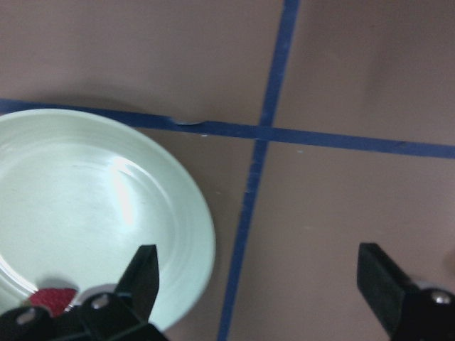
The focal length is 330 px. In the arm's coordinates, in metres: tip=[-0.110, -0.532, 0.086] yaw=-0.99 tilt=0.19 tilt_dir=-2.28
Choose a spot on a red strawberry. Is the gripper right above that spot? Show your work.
Red strawberry: at (55, 300)
Spot straight below the gripper: (245, 179)
Error right in the picture ≈ -0.144 m
Error up in the picture ≈ -0.087 m
Picture right, in the arm's axes = (cos(yaw), sin(yaw)) = (cos(-0.99), sin(-0.99)) = (0.549, -0.836)
Picture up, in the arm's axes = (-sin(yaw), cos(yaw)) = (0.836, 0.549)
Move = error right · picture right + error up · picture up = -0.144 · (0.549, -0.836) + (-0.087) · (0.836, 0.549) = (-0.152, 0.073) m
Target = tip + move = (-0.110, -0.532) + (-0.152, 0.073) = (-0.262, -0.459) m
Distance to move = √((-0.152)² + 0.073²) = 0.169 m
Lined up (within 0.02 m)? 0.169 ≥ 0.02, so no
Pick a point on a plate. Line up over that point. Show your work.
Plate: at (92, 191)
Spot straight below the gripper: (245, 179)
Error right in the picture ≈ -0.107 m
Error up in the picture ≈ -0.004 m
Picture right, in the arm's axes = (cos(yaw), sin(yaw)) = (cos(-0.99), sin(-0.99)) = (0.549, -0.836)
Picture up, in the arm's axes = (-sin(yaw), cos(yaw)) = (0.836, 0.549)
Move = error right · picture right + error up · picture up = -0.107 · (0.549, -0.836) + (-0.004) · (0.836, 0.549) = (-0.062, 0.087) m
Target = tip + move = (-0.110, -0.532) + (-0.062, 0.087) = (-0.172, -0.445) m
Distance to move = √((-0.062)² + 0.087²) = 0.107 m
Lined up already (within 0.02 m)? 0.107 ≥ 0.02, so no
